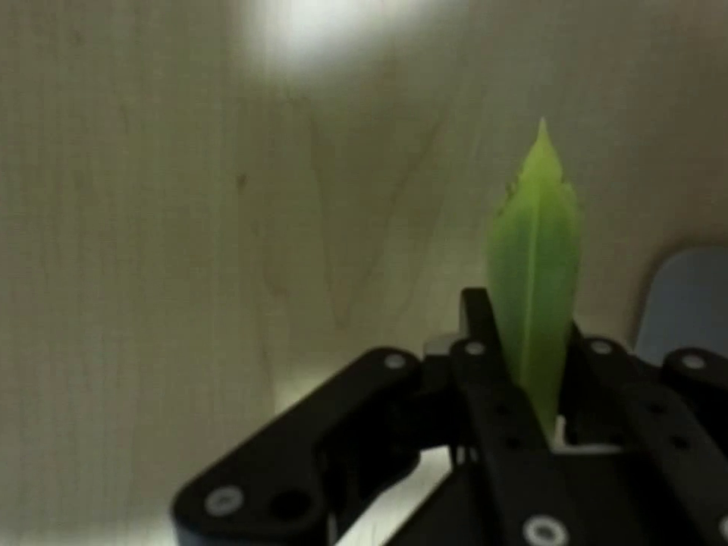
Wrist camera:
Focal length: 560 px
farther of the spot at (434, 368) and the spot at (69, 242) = the spot at (69, 242)
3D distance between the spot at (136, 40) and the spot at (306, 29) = 5cm
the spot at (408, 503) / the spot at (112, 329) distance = 14cm
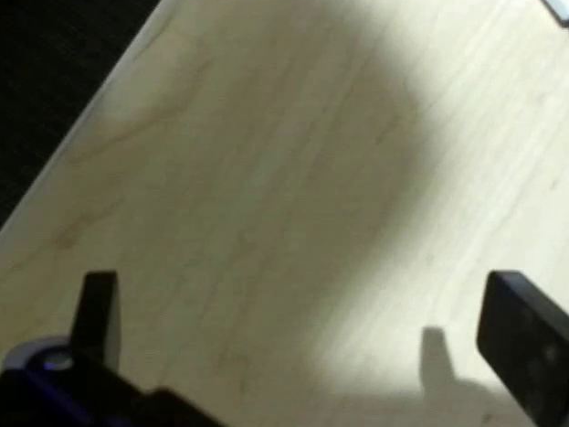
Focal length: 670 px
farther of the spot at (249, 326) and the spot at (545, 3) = the spot at (545, 3)
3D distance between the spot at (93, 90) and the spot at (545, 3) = 81cm
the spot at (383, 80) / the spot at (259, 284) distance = 9cm
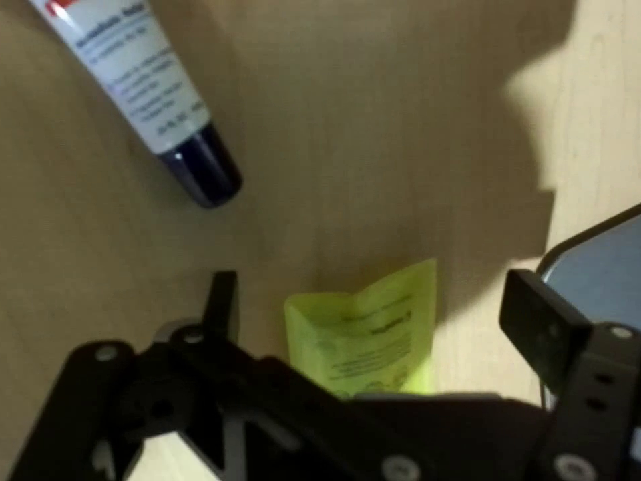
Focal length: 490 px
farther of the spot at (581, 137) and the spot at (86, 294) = the spot at (581, 137)
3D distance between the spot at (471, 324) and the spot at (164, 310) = 13cm
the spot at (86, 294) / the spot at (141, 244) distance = 2cm
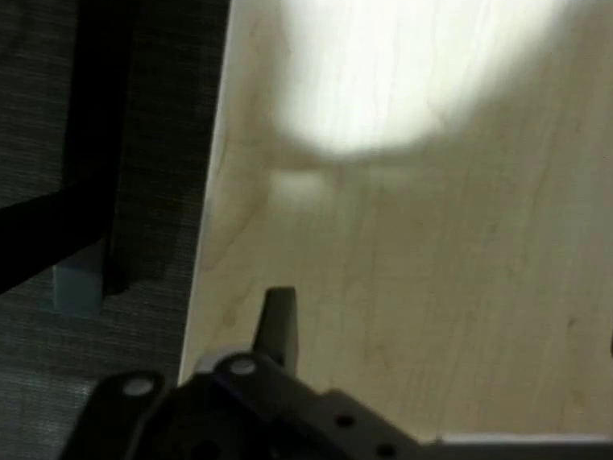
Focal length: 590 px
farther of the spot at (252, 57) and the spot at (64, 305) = the spot at (64, 305)
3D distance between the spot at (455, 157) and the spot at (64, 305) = 91cm
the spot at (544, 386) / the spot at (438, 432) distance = 6cm
